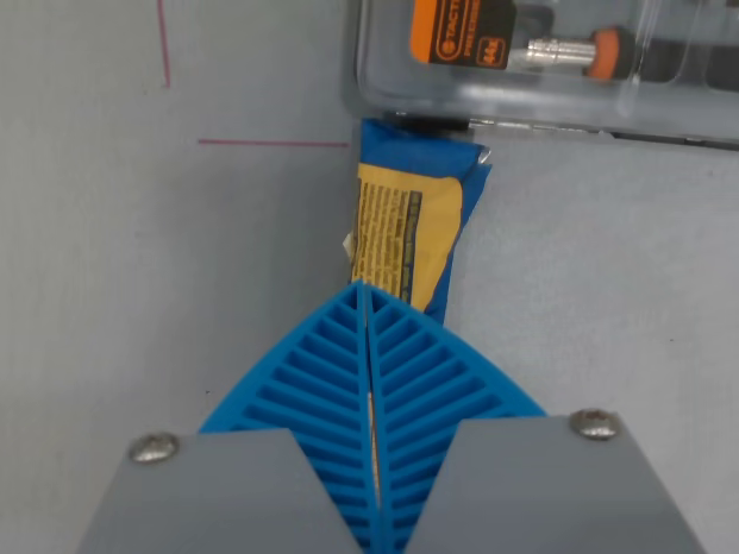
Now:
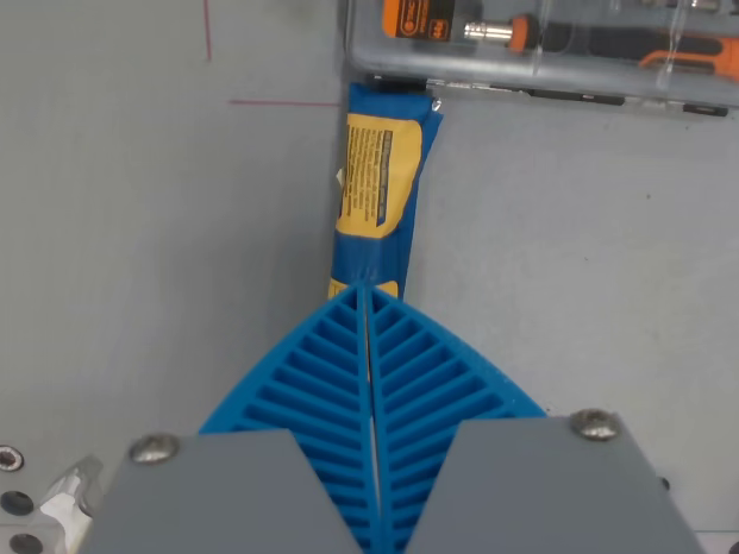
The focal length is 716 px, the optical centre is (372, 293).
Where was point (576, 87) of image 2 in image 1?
[681, 129]
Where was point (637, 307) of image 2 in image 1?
[735, 401]
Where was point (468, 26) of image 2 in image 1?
[532, 45]
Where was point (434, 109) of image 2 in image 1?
[481, 162]
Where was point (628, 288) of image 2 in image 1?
[726, 378]
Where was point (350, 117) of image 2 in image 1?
[362, 168]
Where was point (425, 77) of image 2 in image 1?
[468, 116]
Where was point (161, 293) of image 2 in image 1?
[117, 379]
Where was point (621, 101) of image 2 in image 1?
out of view
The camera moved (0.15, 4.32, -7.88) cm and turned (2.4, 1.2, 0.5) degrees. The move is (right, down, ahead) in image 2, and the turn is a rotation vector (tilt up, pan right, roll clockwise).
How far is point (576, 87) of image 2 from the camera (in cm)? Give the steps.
Same point in image 1: (681, 129)
Lens distortion: small
Without the rotation = (681, 129) rotated by (-2.4, -1.2, -0.5) degrees = (660, 159)
Parallax in x = 660 − 576 = 84 px
Pixels from centre = 660 − 372 = 288 px
Depth = (focal length × move right − pixels from centre × move ahead) / parallax = (716 × 0.15 − 288 × (-7.88)) / 84 = (107.4 − (-2269.44)) / 84 = 2376.84 / 84 = 28.3 cm
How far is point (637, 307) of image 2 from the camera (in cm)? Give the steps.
Same point in image 1: (735, 401)
Lens distortion: small
Without the rotation = (735, 401) rotated by (-2.4, -1.2, -0.5) degrees = (720, 427)
Parallax in y = 427 − 307 = 120 px
Pixels from centre = 427 − 293 = 134 px
Depth = (focal length × move down − pixels from centre × move ahead) / parallax = (716 × 4.32 − 134 × (-7.88)) / 120 = (3093.12 − (-1055.92)) / 120 = 4149.04 / 120 = 34.6 cm
